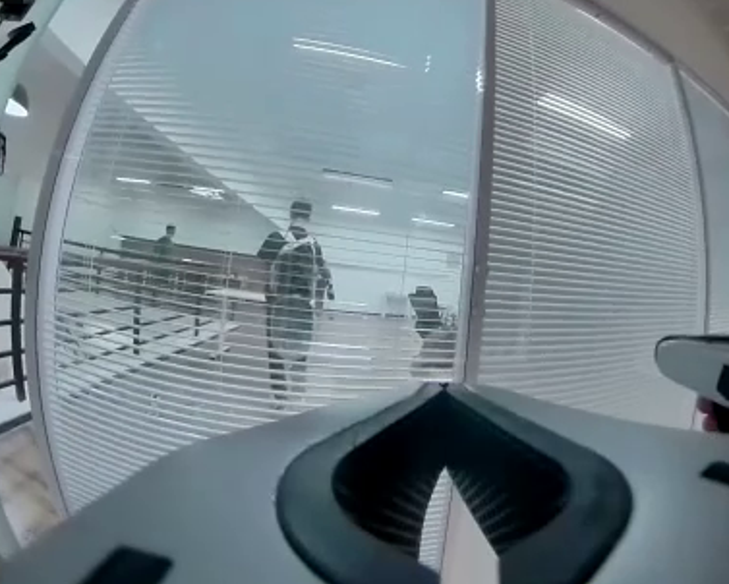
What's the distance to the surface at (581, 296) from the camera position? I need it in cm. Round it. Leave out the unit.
61
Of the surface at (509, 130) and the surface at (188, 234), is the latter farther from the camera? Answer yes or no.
No
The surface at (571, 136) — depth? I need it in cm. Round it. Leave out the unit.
60
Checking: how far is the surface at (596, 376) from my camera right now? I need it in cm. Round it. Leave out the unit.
60
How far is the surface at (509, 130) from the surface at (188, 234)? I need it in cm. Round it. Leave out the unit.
74
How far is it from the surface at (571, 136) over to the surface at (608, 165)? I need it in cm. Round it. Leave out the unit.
16
